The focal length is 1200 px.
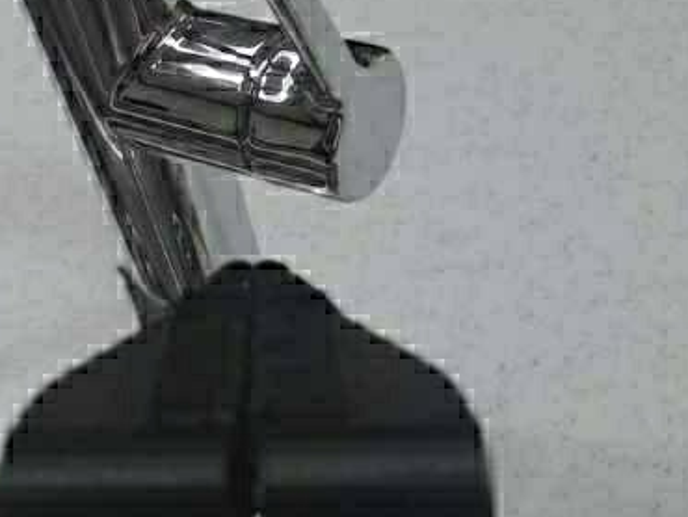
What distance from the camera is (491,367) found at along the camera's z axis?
458 millimetres

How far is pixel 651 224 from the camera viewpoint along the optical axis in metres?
0.49

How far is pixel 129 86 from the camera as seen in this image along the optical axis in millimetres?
289

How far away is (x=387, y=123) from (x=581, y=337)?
0.20m

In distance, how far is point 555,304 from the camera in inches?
18.59

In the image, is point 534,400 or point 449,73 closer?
point 534,400

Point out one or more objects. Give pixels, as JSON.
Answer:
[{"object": "faucet lever", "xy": [291, 53]}]

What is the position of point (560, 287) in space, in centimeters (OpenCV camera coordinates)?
(8.5, 1.1, 47.8)

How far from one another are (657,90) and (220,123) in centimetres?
31.4

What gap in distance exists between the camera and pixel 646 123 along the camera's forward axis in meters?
0.53

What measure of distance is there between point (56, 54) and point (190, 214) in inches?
2.41

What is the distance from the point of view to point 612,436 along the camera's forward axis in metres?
0.43

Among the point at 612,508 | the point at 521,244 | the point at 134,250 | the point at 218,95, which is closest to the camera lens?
the point at 218,95

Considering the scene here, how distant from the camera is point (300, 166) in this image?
0.28 metres

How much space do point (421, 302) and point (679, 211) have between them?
113mm

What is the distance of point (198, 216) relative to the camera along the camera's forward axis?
33.0cm

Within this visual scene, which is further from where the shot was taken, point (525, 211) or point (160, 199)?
point (525, 211)

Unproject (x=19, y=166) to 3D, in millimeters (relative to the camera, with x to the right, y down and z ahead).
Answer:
(-156, -44, 570)
